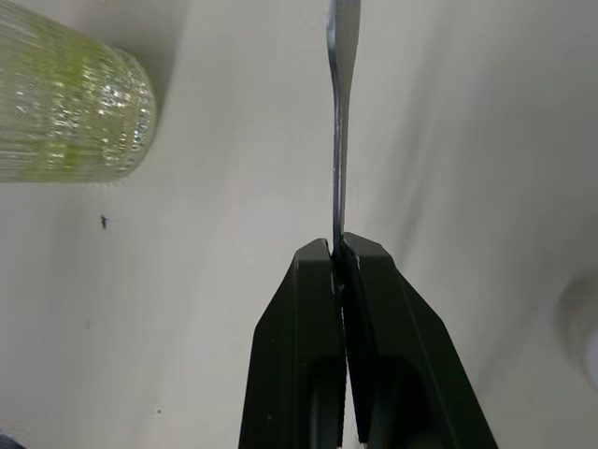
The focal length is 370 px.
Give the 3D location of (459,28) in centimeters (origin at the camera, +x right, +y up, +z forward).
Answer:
(5.8, 7.0, 13.2)

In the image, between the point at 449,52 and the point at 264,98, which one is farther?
the point at 264,98

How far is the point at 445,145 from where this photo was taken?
0.453ft

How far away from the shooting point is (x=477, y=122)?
13.4 cm

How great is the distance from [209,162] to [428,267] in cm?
10.6

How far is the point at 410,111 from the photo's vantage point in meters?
0.140

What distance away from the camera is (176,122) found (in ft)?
0.574

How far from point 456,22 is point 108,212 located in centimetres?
18.1

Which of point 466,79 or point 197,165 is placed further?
point 197,165

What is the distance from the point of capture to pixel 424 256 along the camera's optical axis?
144mm

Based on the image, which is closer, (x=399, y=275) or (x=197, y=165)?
(x=399, y=275)

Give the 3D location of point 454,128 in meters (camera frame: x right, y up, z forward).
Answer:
(0.058, 0.035, 0.136)

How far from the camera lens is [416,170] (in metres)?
0.142

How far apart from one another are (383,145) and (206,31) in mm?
95

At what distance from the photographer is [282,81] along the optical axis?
0.510 ft

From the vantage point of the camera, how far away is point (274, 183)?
6.35 inches

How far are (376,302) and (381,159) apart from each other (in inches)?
3.54
